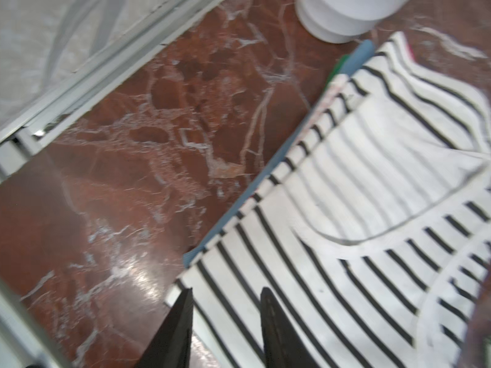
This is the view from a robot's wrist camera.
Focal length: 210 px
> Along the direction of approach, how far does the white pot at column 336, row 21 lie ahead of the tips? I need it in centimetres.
18.5
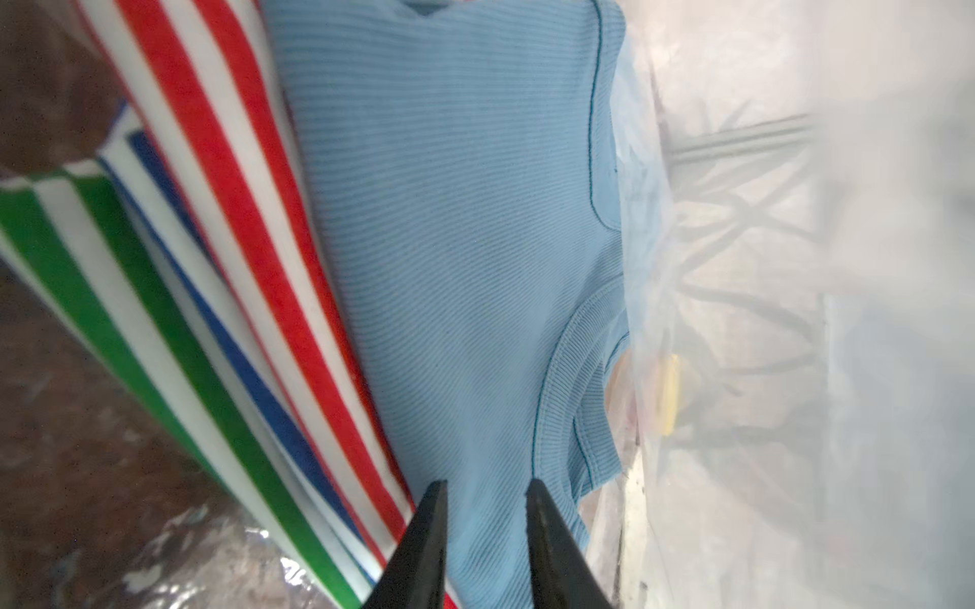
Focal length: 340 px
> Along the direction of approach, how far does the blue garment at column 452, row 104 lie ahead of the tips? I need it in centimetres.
4.5
